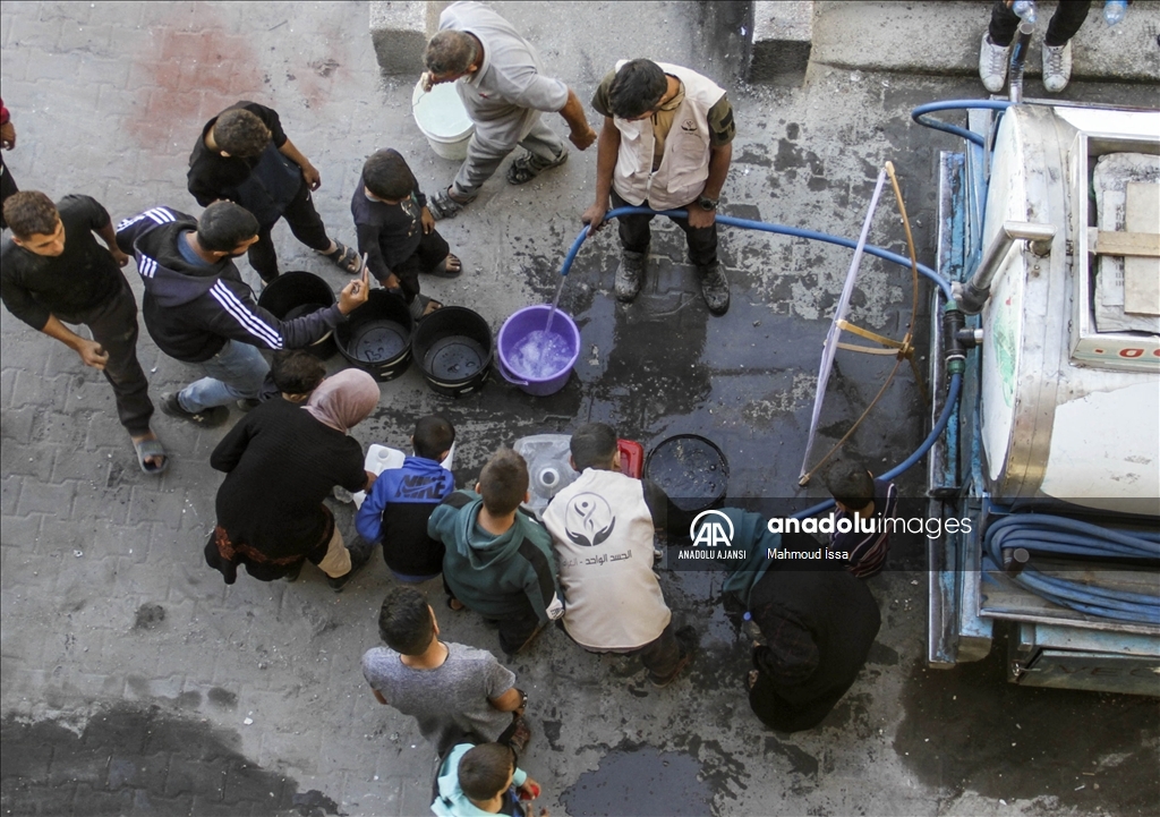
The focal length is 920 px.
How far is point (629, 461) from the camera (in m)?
4.535
